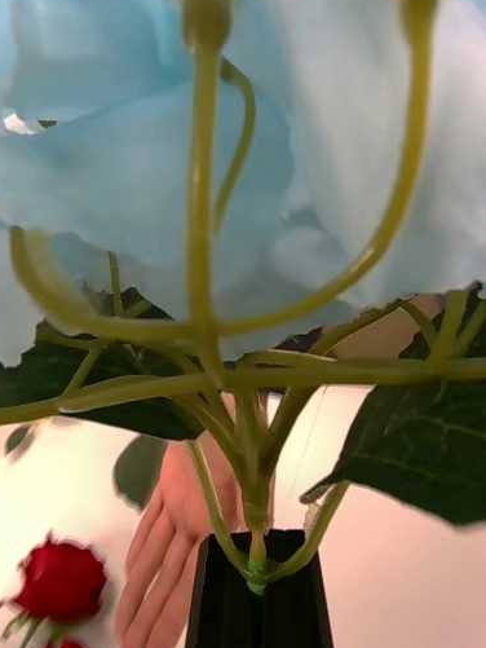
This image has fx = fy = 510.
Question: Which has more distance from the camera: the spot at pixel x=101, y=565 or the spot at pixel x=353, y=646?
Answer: the spot at pixel x=101, y=565

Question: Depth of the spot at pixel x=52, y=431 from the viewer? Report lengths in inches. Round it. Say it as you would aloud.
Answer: twenty-seven inches

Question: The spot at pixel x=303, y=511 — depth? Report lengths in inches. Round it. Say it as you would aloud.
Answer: nineteen inches

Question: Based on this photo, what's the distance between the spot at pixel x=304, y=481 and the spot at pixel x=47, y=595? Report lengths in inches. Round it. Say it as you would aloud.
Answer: ten inches

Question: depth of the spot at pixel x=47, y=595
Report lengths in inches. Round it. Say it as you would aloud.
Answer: eighteen inches

